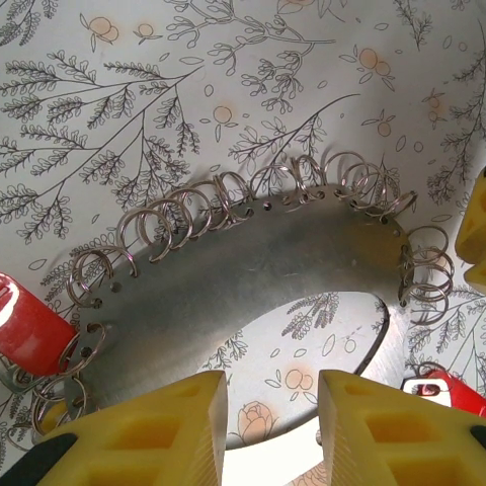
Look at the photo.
Aligning the claw with the red key near (x=466, y=399) in the gripper frame takes 3.9 inches right and 3.4 inches down.
To center on the small red-headed key near (x=4, y=316), the arm must translate left.
Moving straight along its axis, the tool tip reaches the level of the red key near (x=466, y=399) after 3.0 inches.
